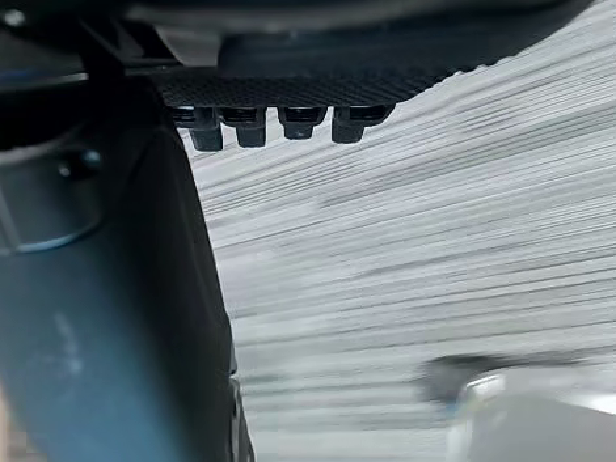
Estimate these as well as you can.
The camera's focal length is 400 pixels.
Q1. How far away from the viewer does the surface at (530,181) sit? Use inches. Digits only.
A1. 21.6

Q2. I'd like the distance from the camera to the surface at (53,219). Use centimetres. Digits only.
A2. 4.3

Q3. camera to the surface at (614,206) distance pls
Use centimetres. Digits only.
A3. 50.8

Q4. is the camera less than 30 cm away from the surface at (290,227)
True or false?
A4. false

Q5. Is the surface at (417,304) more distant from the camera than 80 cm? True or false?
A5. false

